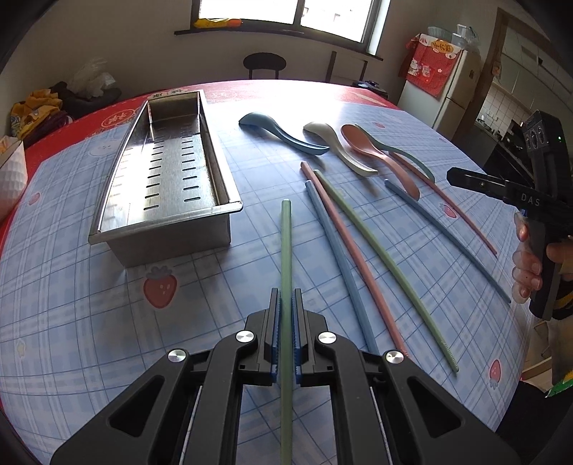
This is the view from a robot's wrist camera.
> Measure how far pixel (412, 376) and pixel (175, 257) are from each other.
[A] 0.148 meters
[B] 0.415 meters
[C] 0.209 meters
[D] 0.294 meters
A
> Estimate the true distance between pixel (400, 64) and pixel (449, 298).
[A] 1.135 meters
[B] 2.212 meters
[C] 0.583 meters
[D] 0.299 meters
B
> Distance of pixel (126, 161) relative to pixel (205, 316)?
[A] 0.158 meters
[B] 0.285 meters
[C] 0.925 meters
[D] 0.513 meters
A
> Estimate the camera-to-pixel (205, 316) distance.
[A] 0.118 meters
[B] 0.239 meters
A
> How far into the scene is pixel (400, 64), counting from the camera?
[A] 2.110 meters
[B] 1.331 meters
B
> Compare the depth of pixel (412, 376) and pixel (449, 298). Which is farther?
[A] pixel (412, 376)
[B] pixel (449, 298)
B
